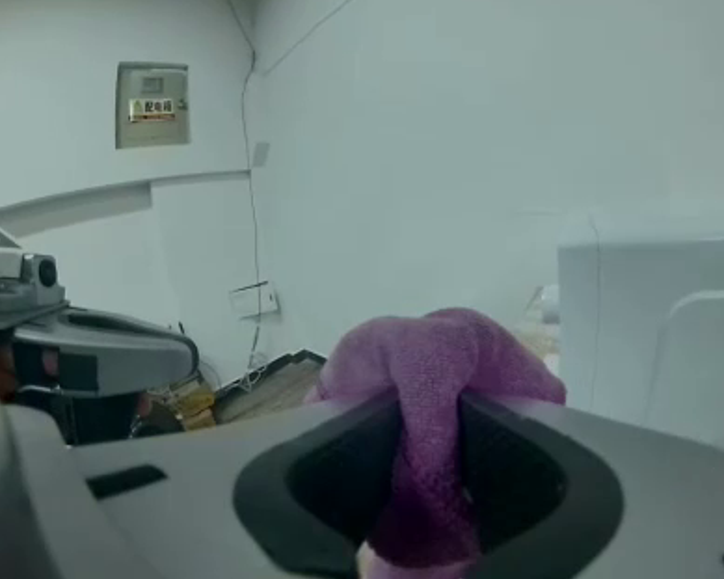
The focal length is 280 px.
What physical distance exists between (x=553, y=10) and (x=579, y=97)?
0.312 meters

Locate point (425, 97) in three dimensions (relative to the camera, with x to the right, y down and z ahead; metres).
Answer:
(0.212, -0.727, 0.898)

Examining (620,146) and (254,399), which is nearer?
(620,146)

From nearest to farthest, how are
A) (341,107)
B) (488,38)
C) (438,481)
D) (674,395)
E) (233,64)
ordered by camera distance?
(438,481) < (674,395) < (488,38) < (341,107) < (233,64)

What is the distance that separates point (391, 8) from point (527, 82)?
717mm

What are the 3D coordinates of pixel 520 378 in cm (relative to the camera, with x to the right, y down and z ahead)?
(6.4, 3.9, 10.3)

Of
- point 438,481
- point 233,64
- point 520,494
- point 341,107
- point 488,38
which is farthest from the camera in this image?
point 233,64

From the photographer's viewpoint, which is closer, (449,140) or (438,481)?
(438,481)

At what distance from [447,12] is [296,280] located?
1.785m

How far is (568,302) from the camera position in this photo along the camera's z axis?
0.166m

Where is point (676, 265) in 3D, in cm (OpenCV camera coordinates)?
(19.1, -0.9, 10.6)

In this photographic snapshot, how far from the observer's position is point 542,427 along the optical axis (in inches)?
2.63

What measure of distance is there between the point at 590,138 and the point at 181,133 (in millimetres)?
2179

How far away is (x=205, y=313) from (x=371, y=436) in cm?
203.5

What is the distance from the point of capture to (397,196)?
115.3 centimetres

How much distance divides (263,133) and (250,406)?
1.787 meters

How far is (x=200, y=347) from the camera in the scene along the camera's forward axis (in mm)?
1813

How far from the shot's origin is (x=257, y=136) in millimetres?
1788

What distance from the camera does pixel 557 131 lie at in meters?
0.619

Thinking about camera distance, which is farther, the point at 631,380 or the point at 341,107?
the point at 341,107

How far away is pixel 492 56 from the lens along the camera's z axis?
668 millimetres

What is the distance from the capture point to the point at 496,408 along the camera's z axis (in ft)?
0.275

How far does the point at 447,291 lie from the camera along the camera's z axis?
1.125 m
